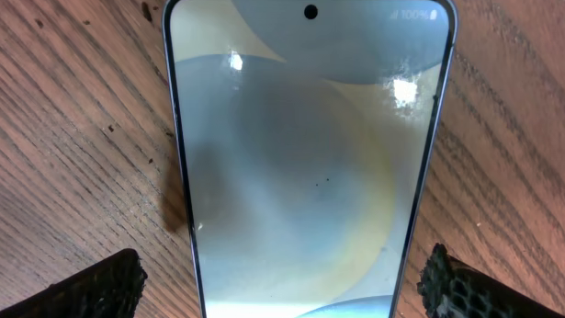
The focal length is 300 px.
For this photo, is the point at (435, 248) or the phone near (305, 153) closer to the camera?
It looks like the phone near (305, 153) is nearer.

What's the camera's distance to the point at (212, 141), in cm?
Looks like 8.8 cm.

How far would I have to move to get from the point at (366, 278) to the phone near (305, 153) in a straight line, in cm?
Best guess: 5.4 cm.

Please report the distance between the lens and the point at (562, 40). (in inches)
3.4 in or so.

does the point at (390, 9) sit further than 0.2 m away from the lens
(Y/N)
N

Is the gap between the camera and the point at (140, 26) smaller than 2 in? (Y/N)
N

